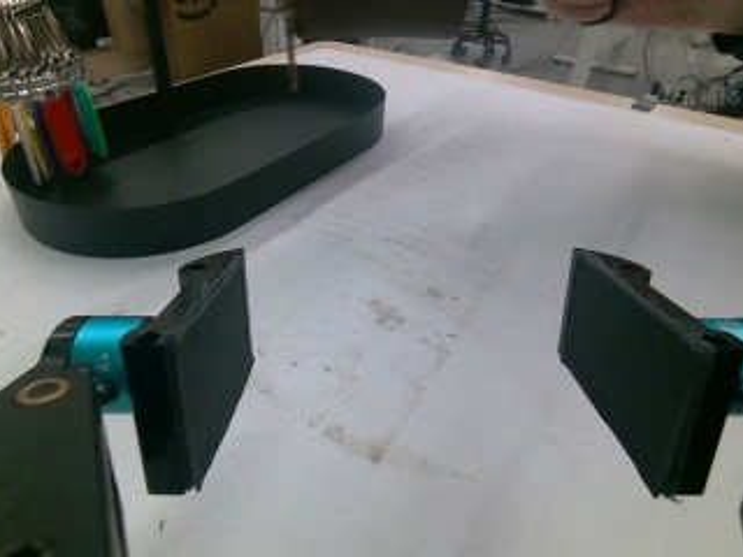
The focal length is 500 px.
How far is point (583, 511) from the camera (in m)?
0.163
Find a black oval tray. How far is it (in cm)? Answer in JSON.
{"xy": [219, 154], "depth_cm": 37.4}
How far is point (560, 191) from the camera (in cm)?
35.4
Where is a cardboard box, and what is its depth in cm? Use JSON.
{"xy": [210, 29], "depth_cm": 236.0}
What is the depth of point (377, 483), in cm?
16.8
